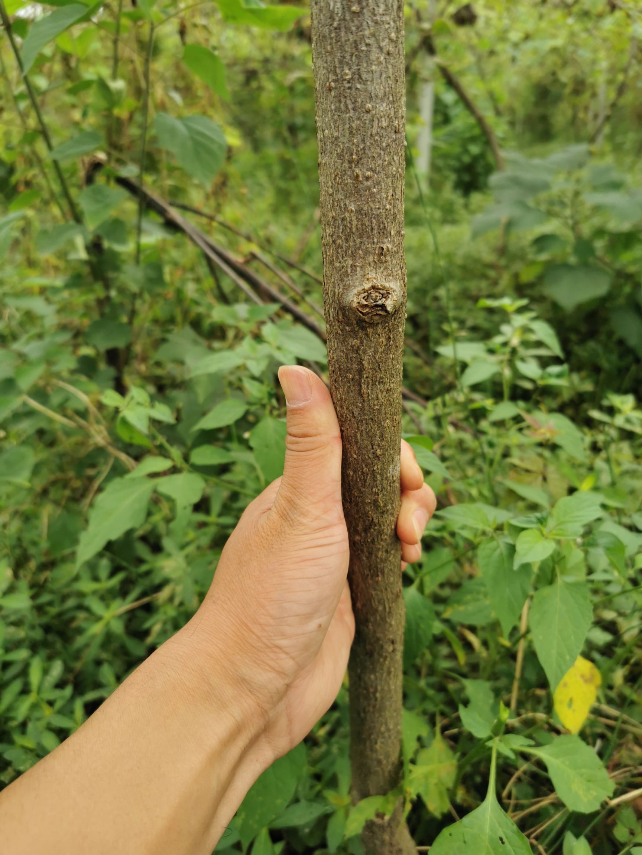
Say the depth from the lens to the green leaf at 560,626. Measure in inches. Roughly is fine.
13 inches.
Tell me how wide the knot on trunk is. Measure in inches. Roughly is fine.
1 inch.
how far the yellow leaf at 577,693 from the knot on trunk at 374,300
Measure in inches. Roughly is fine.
13 inches.
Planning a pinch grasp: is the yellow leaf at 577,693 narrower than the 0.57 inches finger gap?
No.
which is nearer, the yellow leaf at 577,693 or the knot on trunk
The knot on trunk.
